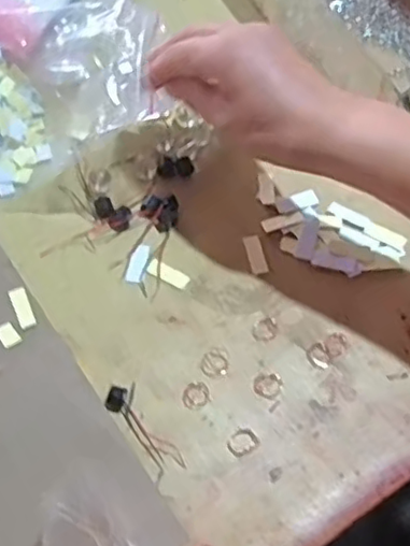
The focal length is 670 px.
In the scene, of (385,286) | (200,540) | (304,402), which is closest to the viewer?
(200,540)

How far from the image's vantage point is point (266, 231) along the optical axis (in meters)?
0.448

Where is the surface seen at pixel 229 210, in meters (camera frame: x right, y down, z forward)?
(0.017, -0.043, 0.457)

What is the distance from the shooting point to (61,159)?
0.466 meters

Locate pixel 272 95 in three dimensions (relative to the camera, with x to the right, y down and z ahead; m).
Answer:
(0.036, -0.094, 0.359)

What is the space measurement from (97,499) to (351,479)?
0.138 m

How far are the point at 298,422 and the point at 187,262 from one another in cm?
12.4

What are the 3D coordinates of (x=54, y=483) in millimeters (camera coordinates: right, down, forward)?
(-81, 113, 357)

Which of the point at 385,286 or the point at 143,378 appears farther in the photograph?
the point at 385,286

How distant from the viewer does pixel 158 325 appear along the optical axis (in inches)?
16.15

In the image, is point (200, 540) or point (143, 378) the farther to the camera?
point (143, 378)

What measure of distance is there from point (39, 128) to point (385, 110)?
0.244 meters

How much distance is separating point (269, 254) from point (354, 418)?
0.119 metres

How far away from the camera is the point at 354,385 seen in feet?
1.302

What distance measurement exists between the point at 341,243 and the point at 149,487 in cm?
20.0

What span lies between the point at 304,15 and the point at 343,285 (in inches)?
8.10

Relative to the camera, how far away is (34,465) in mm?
362

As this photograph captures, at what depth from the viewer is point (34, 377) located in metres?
0.386

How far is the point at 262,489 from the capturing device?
0.361m

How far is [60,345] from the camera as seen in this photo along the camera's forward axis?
15.67 inches

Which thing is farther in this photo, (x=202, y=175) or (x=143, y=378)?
(x=202, y=175)

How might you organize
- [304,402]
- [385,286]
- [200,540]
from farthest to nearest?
[385,286]
[304,402]
[200,540]

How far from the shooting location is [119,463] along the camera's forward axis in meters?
0.365
